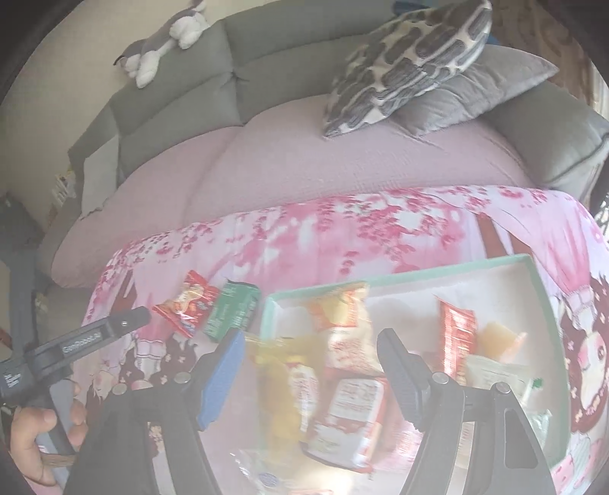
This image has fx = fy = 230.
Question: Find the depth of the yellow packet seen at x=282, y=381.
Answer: 161 mm

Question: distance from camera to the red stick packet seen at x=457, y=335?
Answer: 160 mm

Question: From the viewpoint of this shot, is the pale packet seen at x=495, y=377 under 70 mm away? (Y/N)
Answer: N

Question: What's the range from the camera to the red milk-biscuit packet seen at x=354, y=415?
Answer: 130 mm

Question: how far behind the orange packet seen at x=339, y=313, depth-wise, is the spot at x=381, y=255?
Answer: 62 mm

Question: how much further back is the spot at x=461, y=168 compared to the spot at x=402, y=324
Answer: 86 mm

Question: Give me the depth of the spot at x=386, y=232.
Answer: 263 mm

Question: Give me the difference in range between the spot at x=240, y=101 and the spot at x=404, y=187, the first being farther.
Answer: 389 mm

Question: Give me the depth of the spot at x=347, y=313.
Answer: 189 mm

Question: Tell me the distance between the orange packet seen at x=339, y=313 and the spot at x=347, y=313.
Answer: 7 mm

